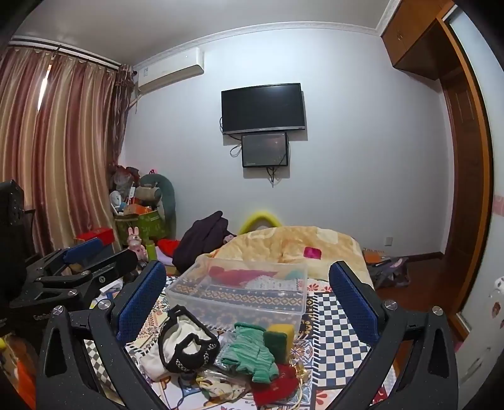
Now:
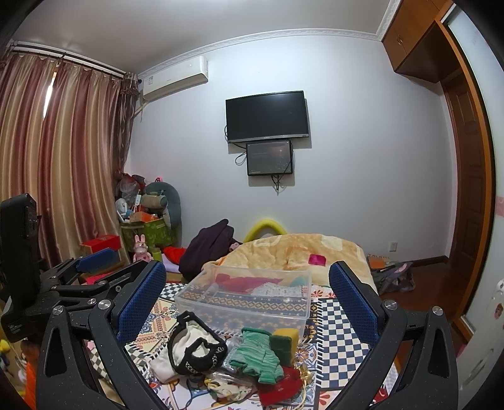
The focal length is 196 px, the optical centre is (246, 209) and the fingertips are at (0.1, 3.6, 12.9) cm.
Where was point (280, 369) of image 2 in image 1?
[275, 367]
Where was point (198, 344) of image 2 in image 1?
[189, 340]
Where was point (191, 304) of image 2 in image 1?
[183, 298]
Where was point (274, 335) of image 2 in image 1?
[269, 331]
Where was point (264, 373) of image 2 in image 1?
[258, 371]
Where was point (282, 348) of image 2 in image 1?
[277, 345]
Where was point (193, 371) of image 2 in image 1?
[184, 369]
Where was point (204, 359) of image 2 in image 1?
[195, 356]
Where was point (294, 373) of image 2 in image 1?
[290, 371]
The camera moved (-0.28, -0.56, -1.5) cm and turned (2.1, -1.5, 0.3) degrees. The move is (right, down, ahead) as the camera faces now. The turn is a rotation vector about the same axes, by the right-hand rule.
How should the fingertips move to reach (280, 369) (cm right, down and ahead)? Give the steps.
Match in image 1: (275, 367)
Lens distortion: too large to triangulate
Depth ≈ 20.1 cm
Right of the camera ≈ 4.7 cm
Down from the camera ≈ 22.4 cm
Offset = (right, down, depth) - fingertips = (4.7, 22.4, 20.1) - (0.1, 3.6, 12.9) = (4.6, 18.8, 7.2) cm
Between the fingers? no
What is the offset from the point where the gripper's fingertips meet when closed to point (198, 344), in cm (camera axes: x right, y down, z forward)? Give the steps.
Match in image 1: (189, 340)
Lens distortion: too large to triangulate
Depth ≈ 25.9 cm
Right of the camera ≈ -8.0 cm
Down from the camera ≈ 22.4 cm
Offset = (right, down, depth) - fingertips = (-8.0, 22.4, 25.9) - (0.1, 3.6, 12.9) = (-8.1, 18.8, 13.0) cm
Between the fingers? no
